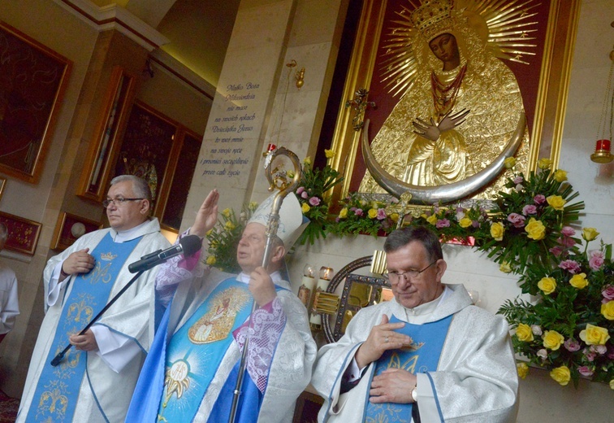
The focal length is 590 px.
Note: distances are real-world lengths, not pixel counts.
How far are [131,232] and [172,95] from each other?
617 centimetres

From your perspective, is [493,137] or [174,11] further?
[174,11]

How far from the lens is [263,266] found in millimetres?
2781

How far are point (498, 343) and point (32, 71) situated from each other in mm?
7008

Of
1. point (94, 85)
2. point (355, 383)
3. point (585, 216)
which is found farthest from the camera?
point (94, 85)

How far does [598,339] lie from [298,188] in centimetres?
293

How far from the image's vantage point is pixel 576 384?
11.6 ft

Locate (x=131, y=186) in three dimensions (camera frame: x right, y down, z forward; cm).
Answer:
(-119, -17, 394)

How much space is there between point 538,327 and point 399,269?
1472 millimetres

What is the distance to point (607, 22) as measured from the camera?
469cm

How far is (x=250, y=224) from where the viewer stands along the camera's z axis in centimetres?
325

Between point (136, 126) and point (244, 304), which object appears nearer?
point (244, 304)

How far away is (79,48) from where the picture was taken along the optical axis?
804 cm

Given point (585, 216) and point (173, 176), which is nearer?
point (585, 216)

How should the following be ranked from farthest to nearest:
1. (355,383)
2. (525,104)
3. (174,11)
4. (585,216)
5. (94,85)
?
(174,11), (94,85), (525,104), (585,216), (355,383)

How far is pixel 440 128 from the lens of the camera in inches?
211

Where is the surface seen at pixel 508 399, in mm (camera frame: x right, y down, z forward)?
(774, 724, 2252)

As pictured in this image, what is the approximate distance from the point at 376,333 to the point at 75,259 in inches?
93.2

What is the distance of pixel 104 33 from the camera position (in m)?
8.19

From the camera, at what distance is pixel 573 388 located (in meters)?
3.72

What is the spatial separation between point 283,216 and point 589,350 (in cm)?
193

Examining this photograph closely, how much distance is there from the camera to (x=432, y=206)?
4.99 metres

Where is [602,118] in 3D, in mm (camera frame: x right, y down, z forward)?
(2245, -707, 4449)
